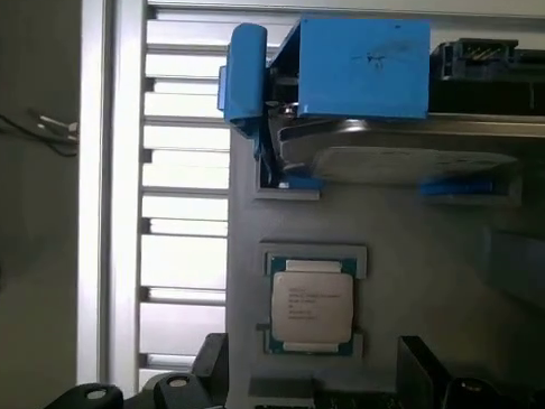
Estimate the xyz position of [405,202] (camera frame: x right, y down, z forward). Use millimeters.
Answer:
(73, -1, 242)

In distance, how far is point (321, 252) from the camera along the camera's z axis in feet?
0.774

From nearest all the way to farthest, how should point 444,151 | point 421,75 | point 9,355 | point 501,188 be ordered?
point 421,75 → point 444,151 → point 501,188 → point 9,355

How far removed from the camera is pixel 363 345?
9.56 inches

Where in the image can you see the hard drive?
(412,148)

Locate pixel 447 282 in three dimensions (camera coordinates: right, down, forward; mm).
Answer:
(97, 43, 240)

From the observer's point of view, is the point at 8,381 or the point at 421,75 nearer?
the point at 421,75

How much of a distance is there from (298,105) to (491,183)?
156 millimetres

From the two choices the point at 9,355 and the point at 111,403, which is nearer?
the point at 111,403

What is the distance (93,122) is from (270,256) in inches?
4.94

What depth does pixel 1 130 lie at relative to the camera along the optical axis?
47.5 cm

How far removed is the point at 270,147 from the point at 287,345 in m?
0.130

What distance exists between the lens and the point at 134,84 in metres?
0.253

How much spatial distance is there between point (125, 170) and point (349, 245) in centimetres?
13.4

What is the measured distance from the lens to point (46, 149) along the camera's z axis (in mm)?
1095

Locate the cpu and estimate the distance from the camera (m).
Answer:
[310, 304], 0.230 m

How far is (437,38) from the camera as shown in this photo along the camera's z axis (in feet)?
0.813

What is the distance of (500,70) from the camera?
0.093m

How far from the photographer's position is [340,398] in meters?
0.239
